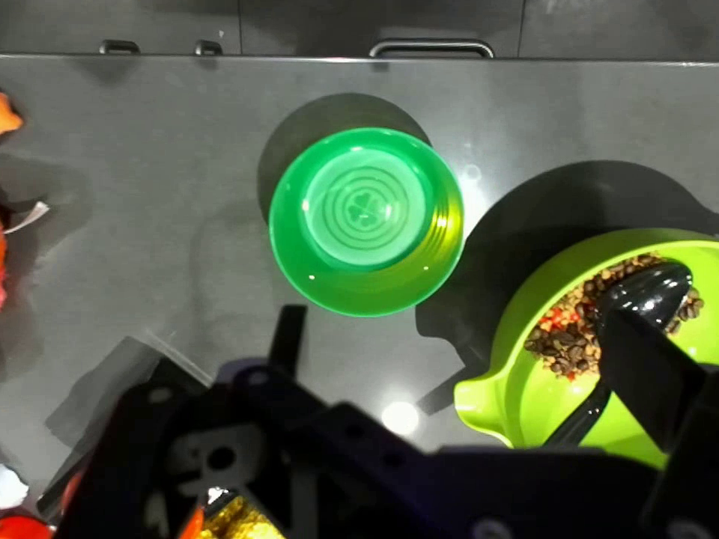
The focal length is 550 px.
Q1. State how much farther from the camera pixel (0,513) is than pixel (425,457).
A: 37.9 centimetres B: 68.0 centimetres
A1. A

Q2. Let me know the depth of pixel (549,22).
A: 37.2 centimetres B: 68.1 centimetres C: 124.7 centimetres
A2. C

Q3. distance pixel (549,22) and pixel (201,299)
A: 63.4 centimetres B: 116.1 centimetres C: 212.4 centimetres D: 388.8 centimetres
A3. B

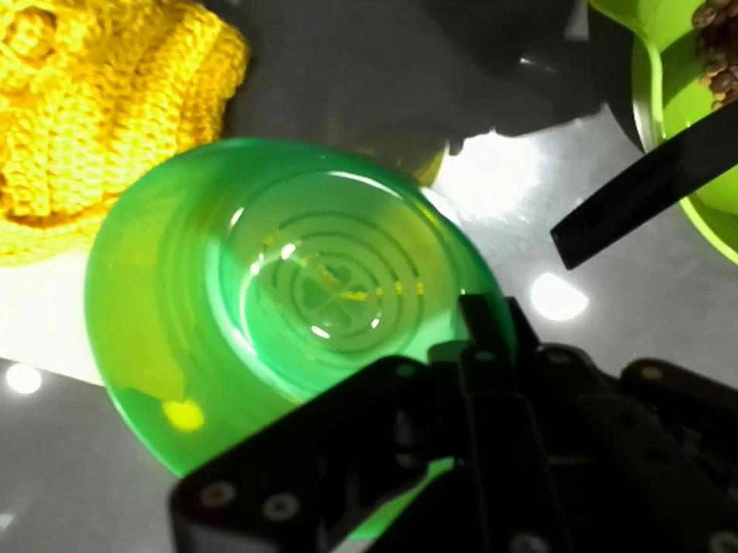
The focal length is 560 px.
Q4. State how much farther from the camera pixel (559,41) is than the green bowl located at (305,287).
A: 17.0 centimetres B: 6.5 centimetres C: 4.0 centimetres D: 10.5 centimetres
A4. B

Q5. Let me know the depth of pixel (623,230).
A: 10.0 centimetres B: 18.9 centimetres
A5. B

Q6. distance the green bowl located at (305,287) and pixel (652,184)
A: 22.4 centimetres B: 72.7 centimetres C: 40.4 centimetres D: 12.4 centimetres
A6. D

